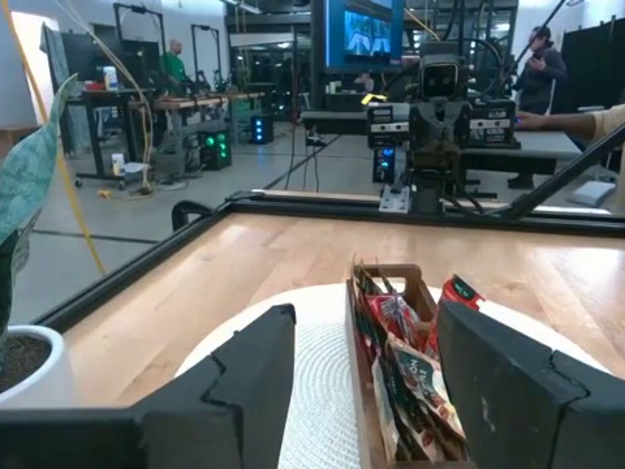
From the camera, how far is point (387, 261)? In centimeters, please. I'd estimate 58.8 centimeters.
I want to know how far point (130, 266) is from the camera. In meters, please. Somewhere near 0.553 meters.
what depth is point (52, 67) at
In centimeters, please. Close to 365.5 centimeters.
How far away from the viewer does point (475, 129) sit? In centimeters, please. 54.0 centimeters or so.
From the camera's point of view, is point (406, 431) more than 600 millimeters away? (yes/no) No
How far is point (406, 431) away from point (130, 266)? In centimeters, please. Best guess: 42.9 centimeters.
